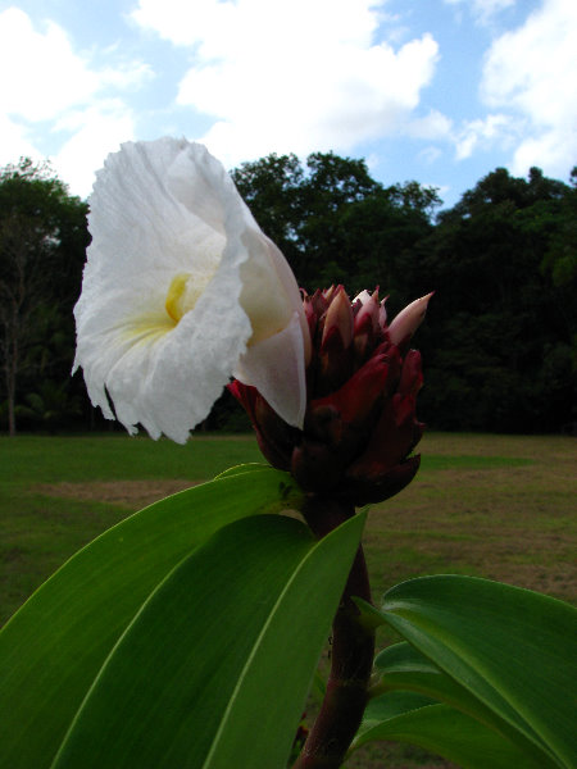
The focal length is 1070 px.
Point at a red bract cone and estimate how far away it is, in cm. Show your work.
Position in the image: (350, 401)
Opposite edges: (330, 494), (376, 291)
Span in pixels = √((376 - 330)² + (494 - 291)²) = 208 px
Real span ≈ 6.2 cm
Distance = focal length · real span / span in pixels = 1070 · 6.2 / 208 = 31.9 cm
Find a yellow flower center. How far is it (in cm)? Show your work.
Position in the image: (185, 294)
Opposite edges: (168, 313), (209, 274)
Span in pixels = √((209 - 168)² + (313 - 274)²) = 57 px
Real span ≈ 1.7 cm
Distance = focal length · real span / span in pixels = 1070 · 1.7 / 57 = 31.9 cm
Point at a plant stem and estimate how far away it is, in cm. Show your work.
Position in the image: (342, 651)
Opposite edges: (337, 767), (342, 503)
Span in pixels = √((342 - 337)² + (767 - 503)²) = 264 px
Real span ≈ 8.5 cm
Distance = focal length · real span / span in pixels = 1070 · 8.5 / 264 = 34.5 cm
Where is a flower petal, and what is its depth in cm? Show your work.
Position in the image: (139, 277)
Opposite edges: (167, 139), (185, 438)
Span in pixels = √((185 - 167)² + (438 - 139)²) = 300 px
Real span ≈ 9.3 cm
Distance = focal length · real span / span in pixels = 1070 · 9.3 / 300 = 33.2 cm
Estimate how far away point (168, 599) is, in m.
0.299
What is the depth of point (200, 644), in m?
0.293
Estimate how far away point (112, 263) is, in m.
0.339
